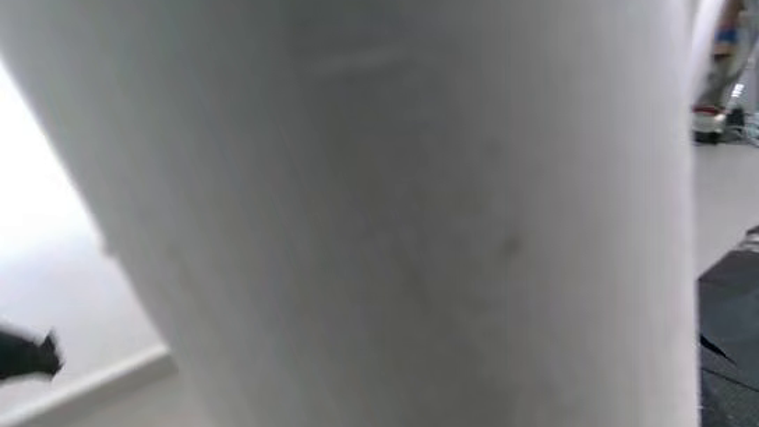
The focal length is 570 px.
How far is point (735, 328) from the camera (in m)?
0.418
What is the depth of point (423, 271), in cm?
5.0
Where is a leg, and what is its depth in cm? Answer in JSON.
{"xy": [406, 274], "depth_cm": 5.0}
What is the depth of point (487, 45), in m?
0.046
